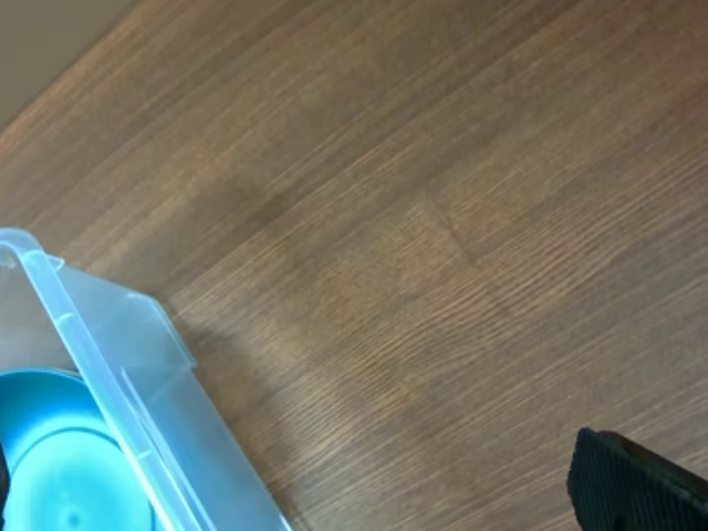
1. Sideways move to line up with the blue bowl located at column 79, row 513, please.
5.7 in to the left or so.
2. How far forward is the blue bowl, measured from the fingertips along where the gripper points?
The blue bowl: 7.8 in.
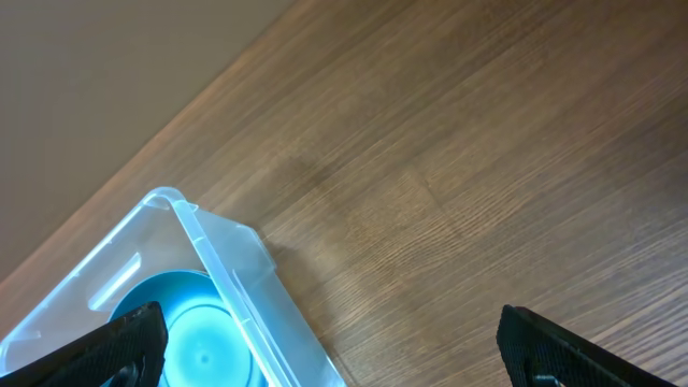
3. Sideways move to line up with the blue bowl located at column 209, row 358, please.
5.7 in to the left or so.
4. How far forward is the blue bowl, measured from the fingertips along where the gripper points?
The blue bowl: 7.7 in.
